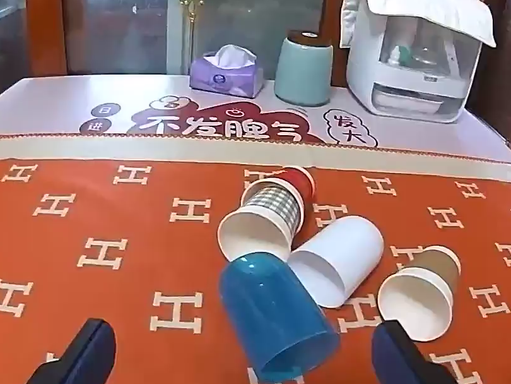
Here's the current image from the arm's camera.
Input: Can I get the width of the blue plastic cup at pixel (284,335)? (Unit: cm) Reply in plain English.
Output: 6.3 cm, roughly.
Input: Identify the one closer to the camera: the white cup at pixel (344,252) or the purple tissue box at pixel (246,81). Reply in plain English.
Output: The white cup is the nearer one.
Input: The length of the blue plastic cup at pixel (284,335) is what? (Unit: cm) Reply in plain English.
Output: I'd guess 11.4 cm.
